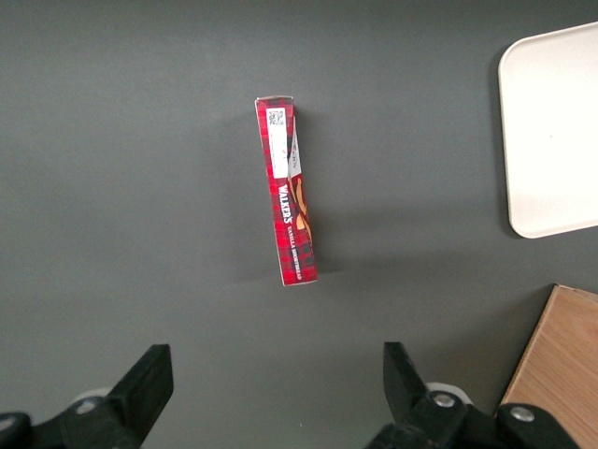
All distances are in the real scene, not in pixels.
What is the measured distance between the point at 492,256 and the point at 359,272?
0.652 ft

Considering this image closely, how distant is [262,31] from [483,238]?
1.361 ft

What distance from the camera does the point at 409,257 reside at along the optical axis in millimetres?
528

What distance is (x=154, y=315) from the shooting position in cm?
54.1

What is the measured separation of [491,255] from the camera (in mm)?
531

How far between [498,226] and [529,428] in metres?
0.491

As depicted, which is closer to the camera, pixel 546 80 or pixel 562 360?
pixel 546 80

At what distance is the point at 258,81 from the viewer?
467mm

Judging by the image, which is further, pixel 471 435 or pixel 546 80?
pixel 546 80

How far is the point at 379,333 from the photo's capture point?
0.556 m

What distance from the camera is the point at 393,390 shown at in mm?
131

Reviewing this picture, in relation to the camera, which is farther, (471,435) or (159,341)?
(159,341)

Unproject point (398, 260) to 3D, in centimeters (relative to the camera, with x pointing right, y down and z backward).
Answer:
(14.1, 4.5, -52.9)

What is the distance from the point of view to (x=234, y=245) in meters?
0.518

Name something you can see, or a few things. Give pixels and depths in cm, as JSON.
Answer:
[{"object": "tray", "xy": [550, 131], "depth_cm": 48.8}, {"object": "box", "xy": [289, 204], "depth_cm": 42.4}]

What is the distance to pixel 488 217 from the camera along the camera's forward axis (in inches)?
20.35

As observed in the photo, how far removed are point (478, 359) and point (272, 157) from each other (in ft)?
1.507

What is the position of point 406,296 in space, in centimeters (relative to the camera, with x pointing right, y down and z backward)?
(15.8, 10.0, -54.2)
